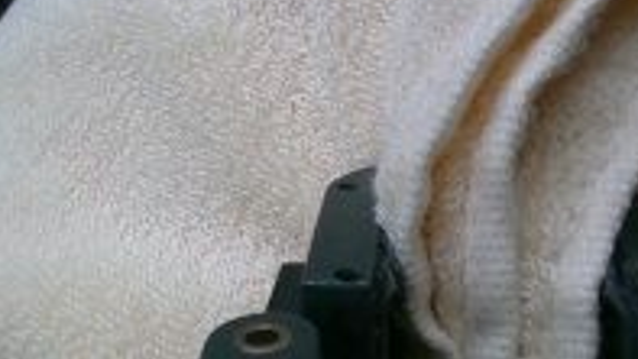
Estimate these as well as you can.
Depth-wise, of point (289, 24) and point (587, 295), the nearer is point (587, 295).
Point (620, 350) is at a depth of 7.1cm.
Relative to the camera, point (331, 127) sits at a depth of 9.6cm.
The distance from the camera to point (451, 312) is 8.0cm.
